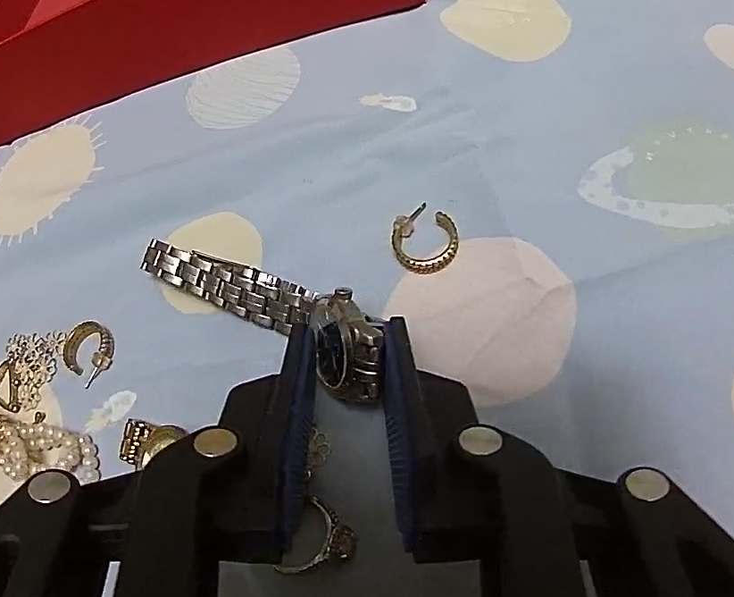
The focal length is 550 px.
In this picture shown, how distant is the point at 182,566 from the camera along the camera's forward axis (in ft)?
0.19

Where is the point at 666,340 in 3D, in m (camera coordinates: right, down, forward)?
(0.071, 0.013, 0.118)

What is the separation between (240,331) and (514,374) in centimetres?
7.1

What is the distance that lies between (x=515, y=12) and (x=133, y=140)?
0.15 metres

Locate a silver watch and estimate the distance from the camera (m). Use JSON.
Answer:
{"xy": [256, 289], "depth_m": 0.143}

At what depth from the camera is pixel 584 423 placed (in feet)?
0.38

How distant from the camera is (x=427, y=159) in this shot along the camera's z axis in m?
0.16

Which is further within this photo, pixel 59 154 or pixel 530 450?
pixel 59 154

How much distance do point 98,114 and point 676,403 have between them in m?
0.23

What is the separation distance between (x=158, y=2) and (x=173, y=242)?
0.09 m

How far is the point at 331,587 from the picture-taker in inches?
4.39

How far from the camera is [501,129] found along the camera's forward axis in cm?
15.5

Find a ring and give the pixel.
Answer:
(334,542)

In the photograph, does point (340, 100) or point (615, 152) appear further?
point (340, 100)

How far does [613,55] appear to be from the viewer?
0.16 meters

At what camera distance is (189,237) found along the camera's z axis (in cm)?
16.3

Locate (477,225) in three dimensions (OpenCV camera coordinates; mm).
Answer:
(29, -19, 143)

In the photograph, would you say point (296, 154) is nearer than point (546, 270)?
No

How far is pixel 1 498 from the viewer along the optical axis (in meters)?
0.14
